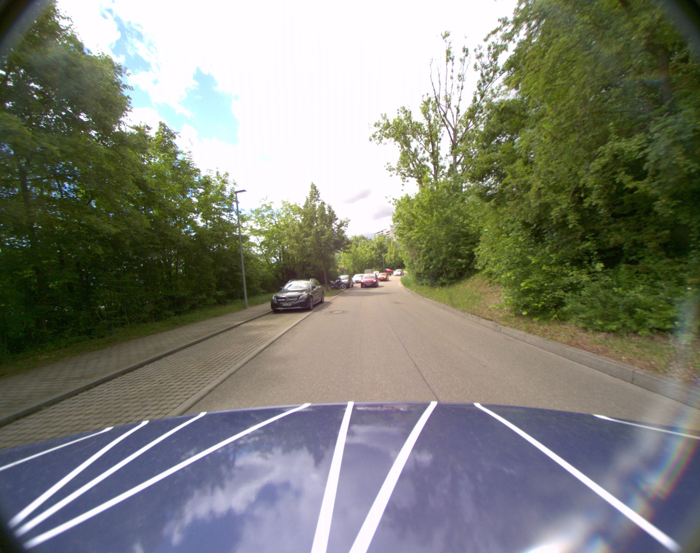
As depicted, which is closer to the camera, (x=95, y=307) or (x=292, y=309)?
(x=95, y=307)

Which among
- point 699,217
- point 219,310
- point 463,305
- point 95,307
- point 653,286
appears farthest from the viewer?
point 219,310

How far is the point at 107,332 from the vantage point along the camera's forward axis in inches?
323

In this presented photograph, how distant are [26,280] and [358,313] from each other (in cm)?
976

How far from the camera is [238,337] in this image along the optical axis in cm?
725

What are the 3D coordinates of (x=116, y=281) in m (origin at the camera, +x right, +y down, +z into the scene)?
(-7.81, 0.07, 8.18)

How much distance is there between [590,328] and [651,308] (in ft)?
3.45

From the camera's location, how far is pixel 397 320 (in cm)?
918

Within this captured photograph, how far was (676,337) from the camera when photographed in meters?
3.55

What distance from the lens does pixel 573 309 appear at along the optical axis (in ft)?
16.1

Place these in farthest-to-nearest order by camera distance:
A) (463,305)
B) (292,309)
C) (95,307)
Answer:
(292,309)
(463,305)
(95,307)

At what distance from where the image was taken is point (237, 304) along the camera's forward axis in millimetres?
13929

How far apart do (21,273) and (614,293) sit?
11.4 metres

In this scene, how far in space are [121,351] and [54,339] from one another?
2194 mm

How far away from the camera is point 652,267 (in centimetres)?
412

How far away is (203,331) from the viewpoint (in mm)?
8125

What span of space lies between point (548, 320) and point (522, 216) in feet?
8.29

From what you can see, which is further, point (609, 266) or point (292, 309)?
point (292, 309)

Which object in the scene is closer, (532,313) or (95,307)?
(532,313)

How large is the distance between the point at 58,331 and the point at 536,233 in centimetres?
1273

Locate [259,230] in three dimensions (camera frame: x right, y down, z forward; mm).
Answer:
(-8945, -4732, 23966)

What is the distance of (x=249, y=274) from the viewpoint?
15.9 metres

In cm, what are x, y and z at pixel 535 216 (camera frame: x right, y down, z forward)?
(384, -130, 513)
